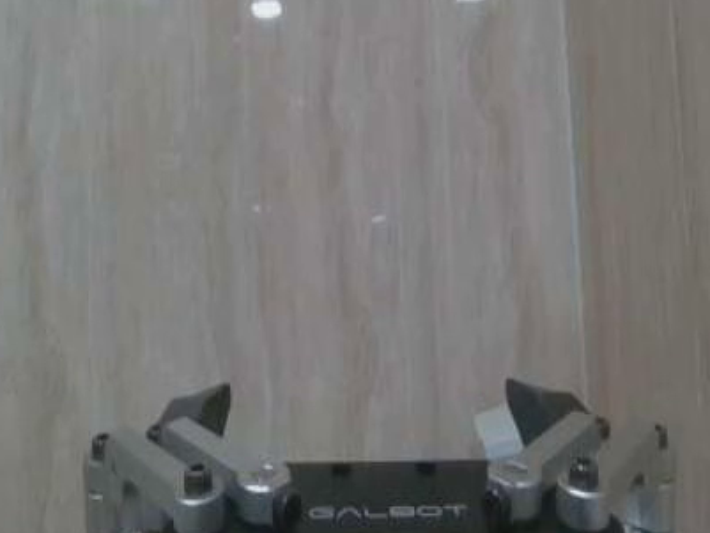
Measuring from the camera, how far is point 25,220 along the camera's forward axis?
0.728 m

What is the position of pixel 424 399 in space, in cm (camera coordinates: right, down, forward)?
(8.5, 12.0, 70.5)

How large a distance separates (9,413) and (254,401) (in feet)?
1.028

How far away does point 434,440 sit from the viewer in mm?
704

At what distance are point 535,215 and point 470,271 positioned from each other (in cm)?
9.9

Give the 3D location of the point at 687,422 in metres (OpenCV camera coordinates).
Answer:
(0.287, 0.100, 0.493)

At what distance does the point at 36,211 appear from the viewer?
728 mm

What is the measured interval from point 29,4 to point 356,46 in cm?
44.9

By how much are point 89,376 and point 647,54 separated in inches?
26.99

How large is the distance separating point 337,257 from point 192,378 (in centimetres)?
21.3

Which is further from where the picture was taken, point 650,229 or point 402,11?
point 402,11

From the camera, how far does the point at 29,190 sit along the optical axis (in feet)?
2.396

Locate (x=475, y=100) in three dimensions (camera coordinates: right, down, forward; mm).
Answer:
(155, -162, 721)

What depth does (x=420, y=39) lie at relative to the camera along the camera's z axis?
0.727m

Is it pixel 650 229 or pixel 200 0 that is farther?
pixel 200 0

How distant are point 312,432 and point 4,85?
1.760ft

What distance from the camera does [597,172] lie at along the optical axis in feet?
2.091

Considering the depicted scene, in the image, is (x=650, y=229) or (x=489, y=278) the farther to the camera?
(x=489, y=278)

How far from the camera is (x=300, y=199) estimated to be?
0.717 meters

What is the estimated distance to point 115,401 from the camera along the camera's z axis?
0.713 metres

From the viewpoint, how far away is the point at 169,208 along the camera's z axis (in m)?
0.721
